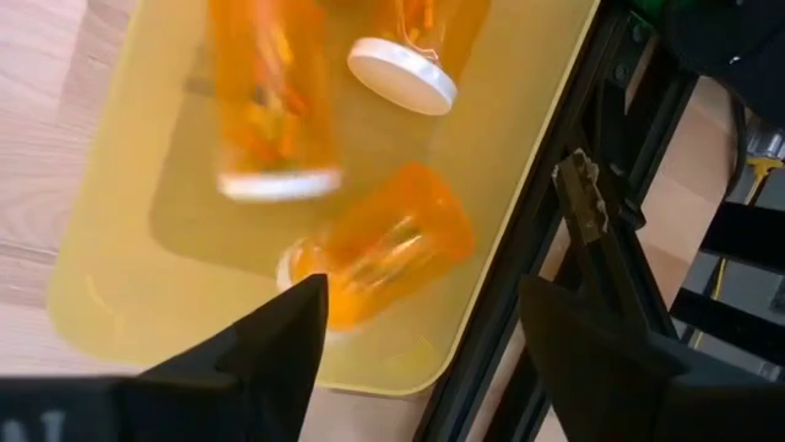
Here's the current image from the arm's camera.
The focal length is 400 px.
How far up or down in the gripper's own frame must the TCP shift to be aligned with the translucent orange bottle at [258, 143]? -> 2.9 centimeters up
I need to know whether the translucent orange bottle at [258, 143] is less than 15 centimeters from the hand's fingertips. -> Yep
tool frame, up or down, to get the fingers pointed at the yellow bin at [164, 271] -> Down
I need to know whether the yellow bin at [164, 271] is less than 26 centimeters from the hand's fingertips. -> Yep
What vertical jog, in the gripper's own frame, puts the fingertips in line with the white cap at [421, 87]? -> 5.1 centimeters up
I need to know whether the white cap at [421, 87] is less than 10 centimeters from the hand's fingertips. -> Yep
